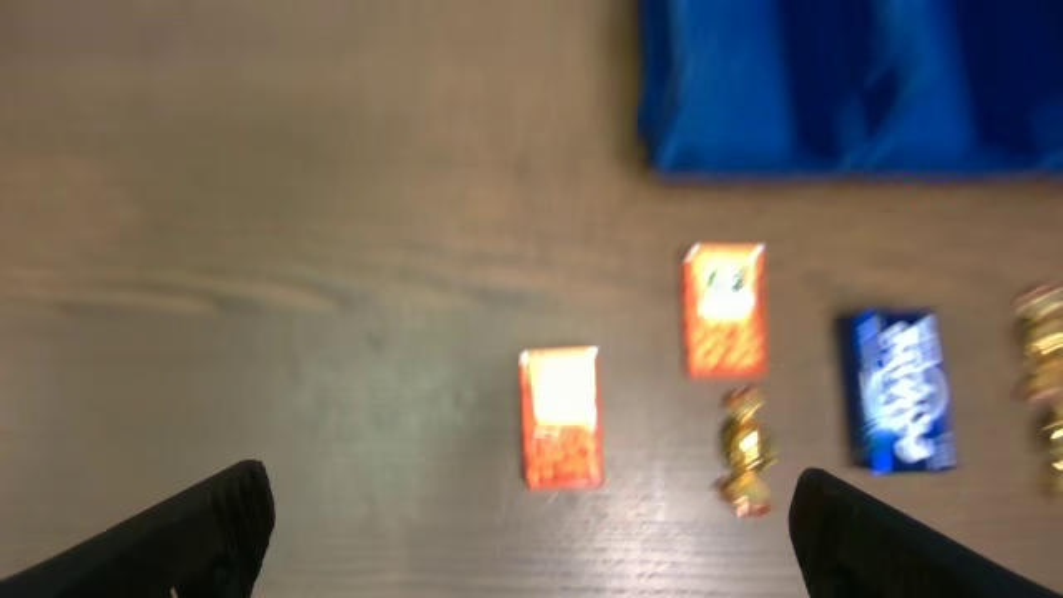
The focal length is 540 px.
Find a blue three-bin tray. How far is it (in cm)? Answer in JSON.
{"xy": [799, 85], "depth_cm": 28.5}
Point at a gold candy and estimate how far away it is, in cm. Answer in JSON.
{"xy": [748, 442], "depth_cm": 27.0}
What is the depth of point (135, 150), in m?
0.297
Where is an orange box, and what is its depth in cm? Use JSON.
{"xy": [721, 264], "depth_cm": 27.7}
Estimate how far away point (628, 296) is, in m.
0.287
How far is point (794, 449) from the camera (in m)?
0.273
